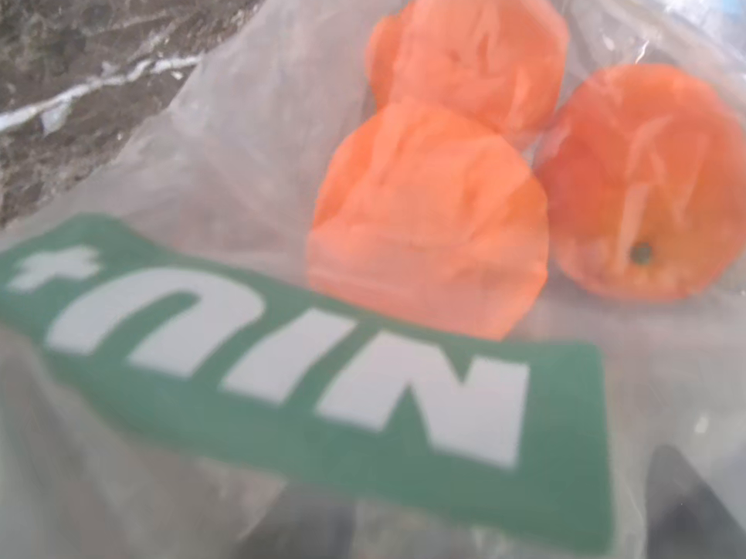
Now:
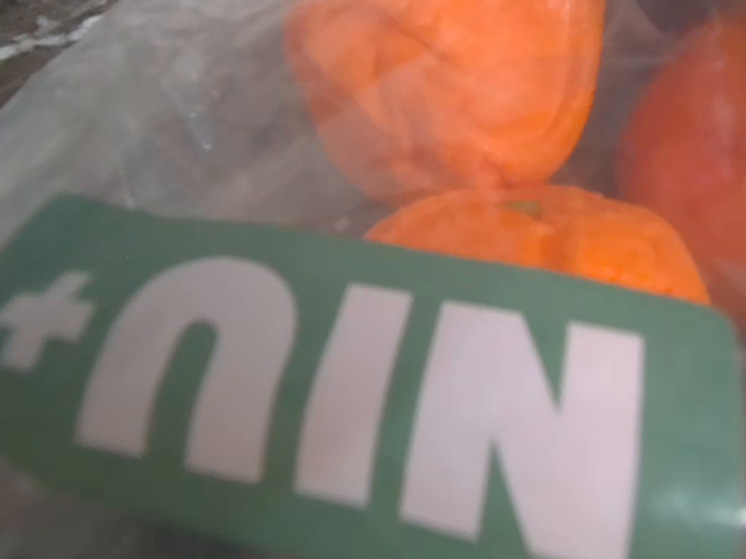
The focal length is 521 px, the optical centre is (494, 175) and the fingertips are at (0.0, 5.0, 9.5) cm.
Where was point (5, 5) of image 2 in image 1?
[76, 53]
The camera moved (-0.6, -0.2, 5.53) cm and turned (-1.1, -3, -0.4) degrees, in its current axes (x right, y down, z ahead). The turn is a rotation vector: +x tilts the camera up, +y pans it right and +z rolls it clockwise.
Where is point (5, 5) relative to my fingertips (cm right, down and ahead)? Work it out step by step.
In image 1: (76, 53)
Lens distortion: small
With the camera's turn undone = (76, 53) rotated by (1.1, 3, 0.4) degrees = (118, 45)
Disparity in x = 118 - 5 = 113 px
Pixels from centre = 118 - 494 = -376 px
Depth = (focal length * move right - pixels from centre * move ahead) / disparity = (521 * (-0.6) - (-376) * 5.53) / 113 = (-312.6 - (-2079.28)) / 113 = 1766.68 / 113 = 15.6 cm
Right of the camera ≈ -14.7 cm
Down from the camera ≈ -4.8 cm
Offset = (right, down, depth) - fingertips = (-14.7, -4.8, 15.6) - (0.0, 5.0, 9.5) = (-14.7, -9.8, 6.1) cm
If I closed now, would that point be between the fingertips? no
